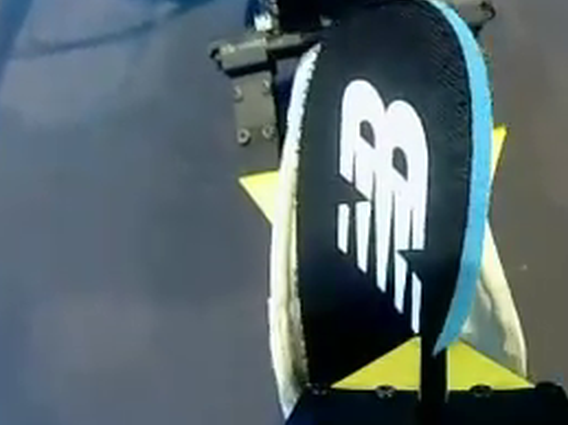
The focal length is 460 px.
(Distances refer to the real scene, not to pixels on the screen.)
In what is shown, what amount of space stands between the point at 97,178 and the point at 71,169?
2.8cm

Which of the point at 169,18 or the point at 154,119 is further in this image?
the point at 169,18

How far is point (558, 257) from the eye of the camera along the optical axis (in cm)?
20.5

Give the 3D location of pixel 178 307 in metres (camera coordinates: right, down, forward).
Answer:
(-0.062, 0.053, 0.254)

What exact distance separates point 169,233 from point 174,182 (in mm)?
30

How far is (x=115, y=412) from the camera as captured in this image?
25.0 cm

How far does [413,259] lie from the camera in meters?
0.104

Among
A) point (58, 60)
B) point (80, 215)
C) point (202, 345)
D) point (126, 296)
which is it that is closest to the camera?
point (202, 345)

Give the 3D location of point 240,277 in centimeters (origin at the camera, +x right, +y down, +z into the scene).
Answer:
(-2.5, 3.5, 24.9)

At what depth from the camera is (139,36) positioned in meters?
0.320

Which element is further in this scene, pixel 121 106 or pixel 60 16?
pixel 60 16

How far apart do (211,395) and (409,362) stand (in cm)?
16.8

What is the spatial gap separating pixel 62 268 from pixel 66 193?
5.0 cm

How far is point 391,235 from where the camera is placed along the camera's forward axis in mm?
111

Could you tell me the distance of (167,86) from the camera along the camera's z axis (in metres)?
0.298

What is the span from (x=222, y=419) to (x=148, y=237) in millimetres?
111

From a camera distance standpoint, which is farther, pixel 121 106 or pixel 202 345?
pixel 121 106

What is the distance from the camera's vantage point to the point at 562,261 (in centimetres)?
20.4

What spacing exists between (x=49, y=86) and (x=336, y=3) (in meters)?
0.265

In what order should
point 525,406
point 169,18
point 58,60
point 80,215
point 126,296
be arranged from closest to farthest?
point 525,406
point 126,296
point 80,215
point 169,18
point 58,60

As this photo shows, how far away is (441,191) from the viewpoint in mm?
95

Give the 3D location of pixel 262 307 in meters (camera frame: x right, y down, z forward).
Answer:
(-0.013, 0.050, 0.242)

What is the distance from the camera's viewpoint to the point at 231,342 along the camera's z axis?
0.791 feet
